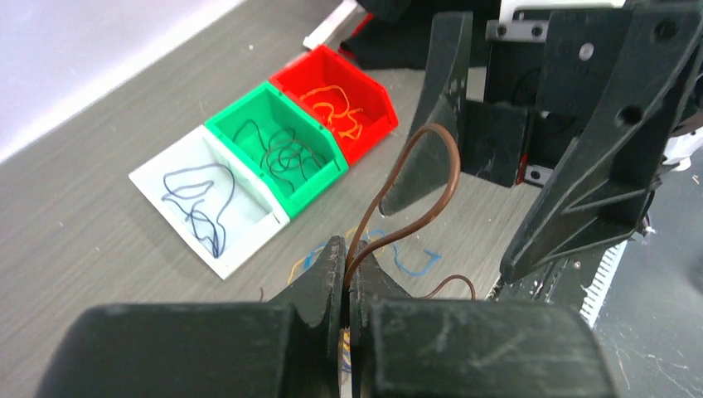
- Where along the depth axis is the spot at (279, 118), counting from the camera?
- about 58.6 cm
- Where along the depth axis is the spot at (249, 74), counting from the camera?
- about 66.1 cm
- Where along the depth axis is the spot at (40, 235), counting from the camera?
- about 50.9 cm
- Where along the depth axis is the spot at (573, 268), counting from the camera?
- about 53.1 cm
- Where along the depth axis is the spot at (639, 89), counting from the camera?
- about 13.7 cm
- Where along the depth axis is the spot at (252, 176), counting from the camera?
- about 48.1 cm
